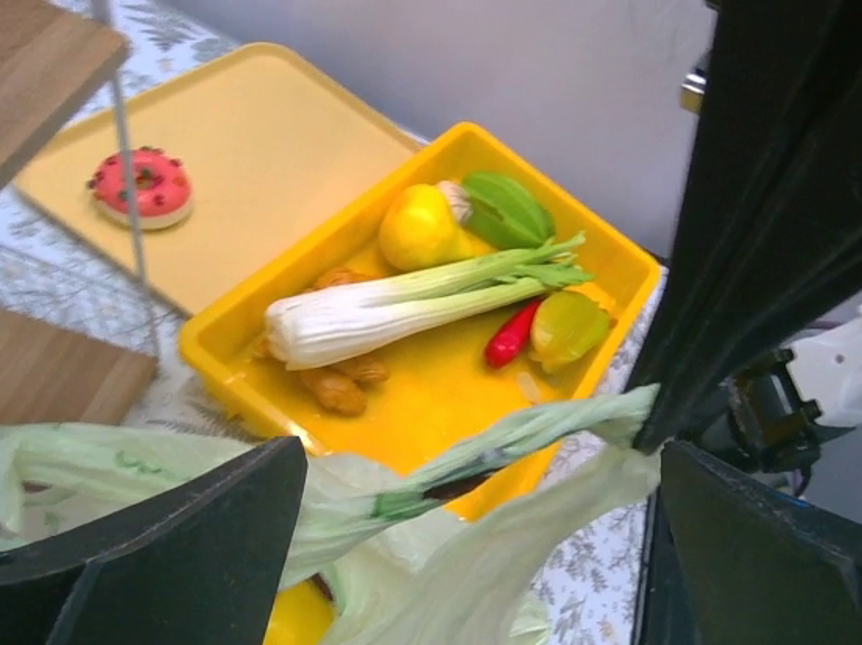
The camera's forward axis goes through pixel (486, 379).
In the camera's frame, with x right, y down, z forward, what is the (x, y, z) position of the yellow pepper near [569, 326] in inches?
Answer: 2.8, -1.8, 20.9
What is the 3D position of the leek relative to the camera, given as x, y, z in inches with axes x right, y down, z forward?
Answer: -4.4, -1.4, 16.2
